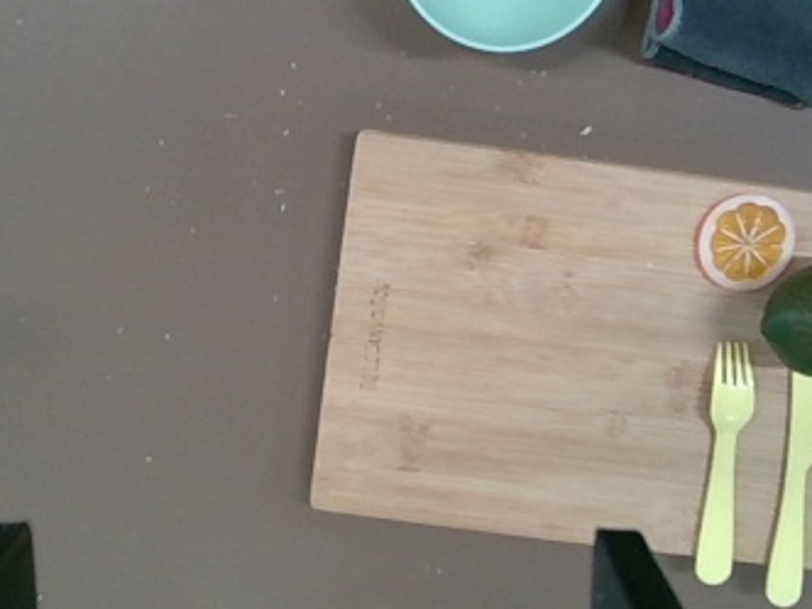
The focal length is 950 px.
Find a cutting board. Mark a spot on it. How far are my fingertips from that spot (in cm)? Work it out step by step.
Where the fingertips would meet: at (322, 551), depth ~ 16.4 cm
Cutting board: at (529, 324), depth ~ 56.6 cm
Ahead = object depth - fingertip depth = 56.6 - 16.4 = 40.2 cm
Right of the fingertips ~ 9.7 cm
Down from the fingertips ~ 1.0 cm
Straight-line distance = sqrt(ahead**2 + right**2 + down**2) = sqrt(40.2**2 + 9.7**2 + 1.0**2) = 41.4 cm
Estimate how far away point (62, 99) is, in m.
0.558
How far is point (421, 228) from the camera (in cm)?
55.6
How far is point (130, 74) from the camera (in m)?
0.555
